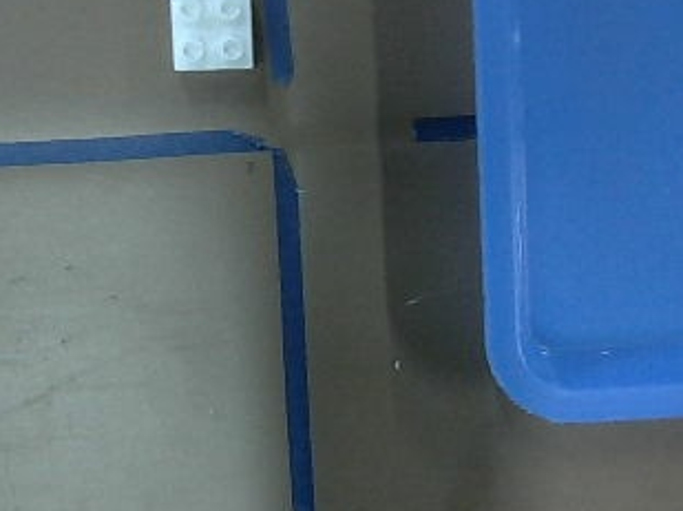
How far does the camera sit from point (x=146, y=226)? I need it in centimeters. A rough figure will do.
44 cm
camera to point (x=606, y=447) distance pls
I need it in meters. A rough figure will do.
0.47 m
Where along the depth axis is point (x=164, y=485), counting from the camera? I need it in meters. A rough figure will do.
0.46 m
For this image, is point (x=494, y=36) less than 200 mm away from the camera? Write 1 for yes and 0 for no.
0
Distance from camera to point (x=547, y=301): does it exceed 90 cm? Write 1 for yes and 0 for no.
0
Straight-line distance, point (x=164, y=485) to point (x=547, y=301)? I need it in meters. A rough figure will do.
0.19 m
